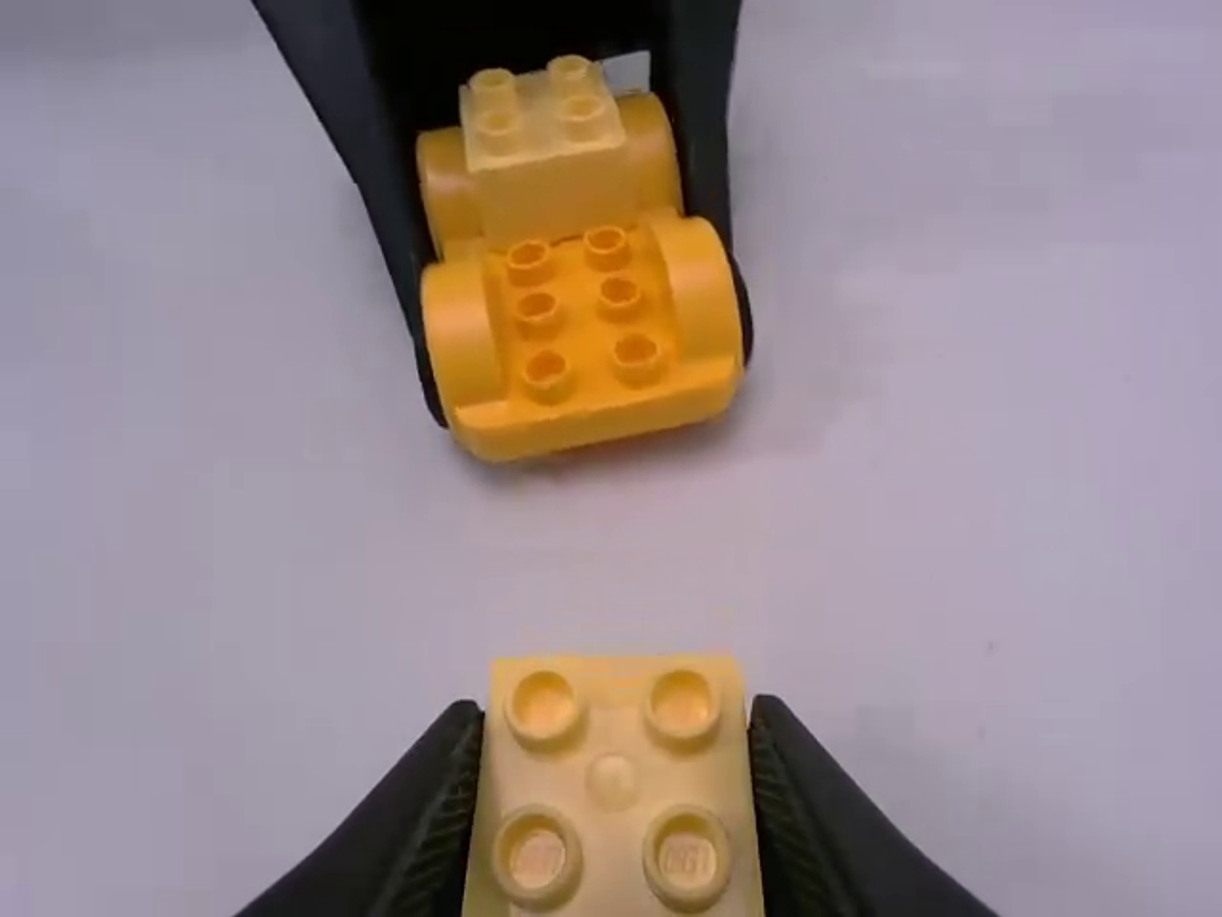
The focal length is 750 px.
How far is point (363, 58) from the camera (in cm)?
14.4
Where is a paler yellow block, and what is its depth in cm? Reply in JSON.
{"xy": [613, 810], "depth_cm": 8.7}
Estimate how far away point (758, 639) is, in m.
0.12
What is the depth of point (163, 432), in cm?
16.4
